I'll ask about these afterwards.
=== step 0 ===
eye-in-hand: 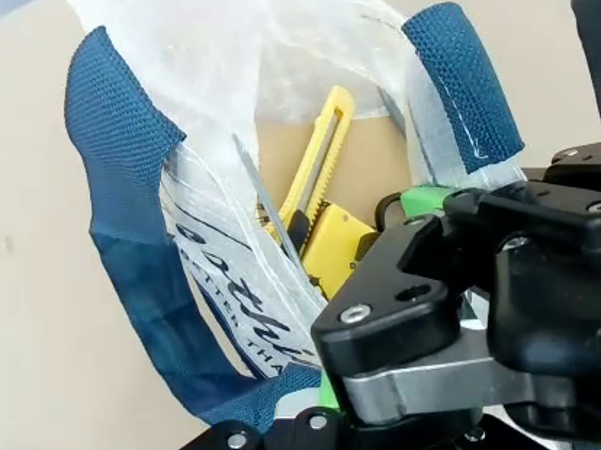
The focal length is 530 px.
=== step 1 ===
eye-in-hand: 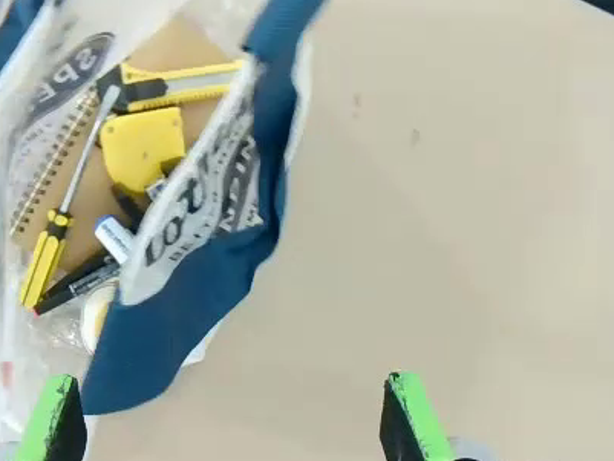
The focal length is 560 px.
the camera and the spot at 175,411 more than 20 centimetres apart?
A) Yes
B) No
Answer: A
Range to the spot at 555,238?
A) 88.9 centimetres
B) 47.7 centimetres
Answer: B
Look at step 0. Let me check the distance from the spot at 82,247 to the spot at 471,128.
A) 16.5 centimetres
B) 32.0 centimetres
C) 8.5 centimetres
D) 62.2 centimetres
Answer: B
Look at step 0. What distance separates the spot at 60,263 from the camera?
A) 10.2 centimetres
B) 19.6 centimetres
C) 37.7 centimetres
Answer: C
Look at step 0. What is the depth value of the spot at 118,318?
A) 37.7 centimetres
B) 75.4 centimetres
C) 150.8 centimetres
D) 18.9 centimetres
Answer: A
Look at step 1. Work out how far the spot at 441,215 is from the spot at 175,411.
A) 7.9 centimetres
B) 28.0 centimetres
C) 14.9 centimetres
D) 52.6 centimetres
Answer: B
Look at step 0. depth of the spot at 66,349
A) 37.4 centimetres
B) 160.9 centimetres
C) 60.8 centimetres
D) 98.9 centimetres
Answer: A
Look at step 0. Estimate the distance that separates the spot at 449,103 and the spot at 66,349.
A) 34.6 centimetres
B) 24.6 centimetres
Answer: A
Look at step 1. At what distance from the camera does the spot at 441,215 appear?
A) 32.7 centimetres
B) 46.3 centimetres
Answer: B
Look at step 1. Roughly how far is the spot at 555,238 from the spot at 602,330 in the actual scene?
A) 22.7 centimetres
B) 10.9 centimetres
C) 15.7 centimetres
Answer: B
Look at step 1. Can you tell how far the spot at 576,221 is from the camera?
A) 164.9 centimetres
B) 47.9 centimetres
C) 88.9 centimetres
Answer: B
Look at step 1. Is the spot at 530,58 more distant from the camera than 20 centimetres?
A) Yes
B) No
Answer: A
